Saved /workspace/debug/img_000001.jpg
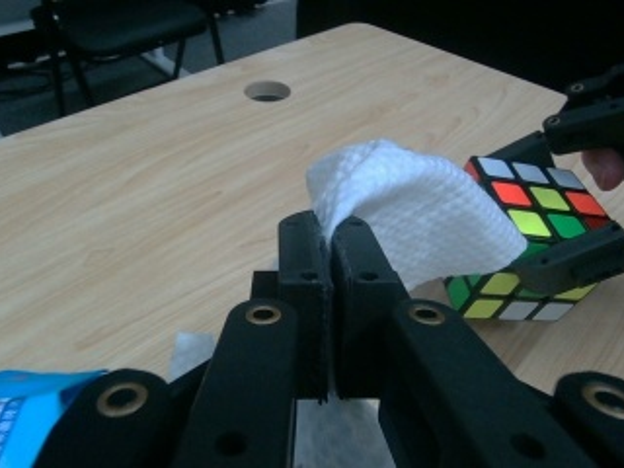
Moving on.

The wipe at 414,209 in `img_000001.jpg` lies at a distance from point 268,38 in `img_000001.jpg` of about eighty-two inches.
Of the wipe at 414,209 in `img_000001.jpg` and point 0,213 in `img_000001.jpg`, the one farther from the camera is point 0,213 in `img_000001.jpg`.
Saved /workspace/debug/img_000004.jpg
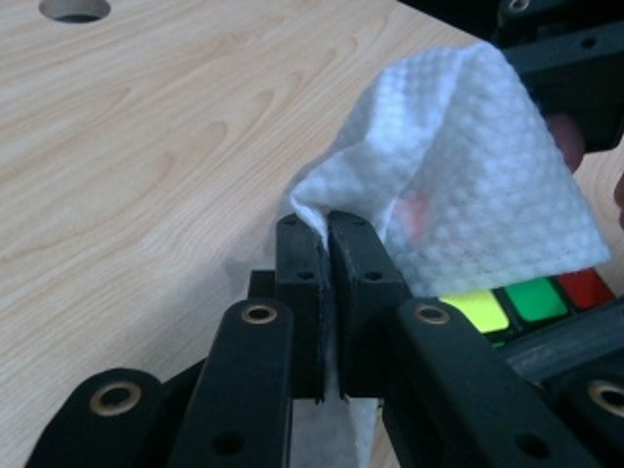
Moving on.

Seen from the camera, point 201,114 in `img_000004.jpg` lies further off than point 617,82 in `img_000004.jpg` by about five inches.
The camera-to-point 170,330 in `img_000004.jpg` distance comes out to seven inches.
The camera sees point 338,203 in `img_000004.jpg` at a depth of four inches.
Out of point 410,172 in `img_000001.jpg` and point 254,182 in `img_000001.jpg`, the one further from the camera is point 254,182 in `img_000001.jpg`.
